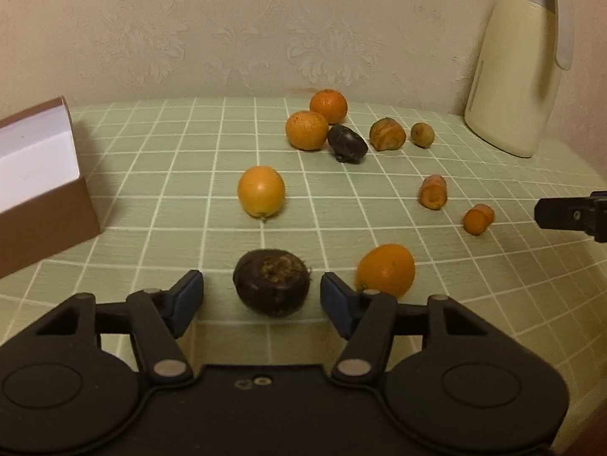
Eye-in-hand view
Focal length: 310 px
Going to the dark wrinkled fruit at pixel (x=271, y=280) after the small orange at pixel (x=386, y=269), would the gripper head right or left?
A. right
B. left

B

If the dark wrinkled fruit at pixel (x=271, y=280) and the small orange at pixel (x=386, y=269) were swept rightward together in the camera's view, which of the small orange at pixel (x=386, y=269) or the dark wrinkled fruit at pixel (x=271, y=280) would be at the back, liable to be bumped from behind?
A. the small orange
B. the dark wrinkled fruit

B

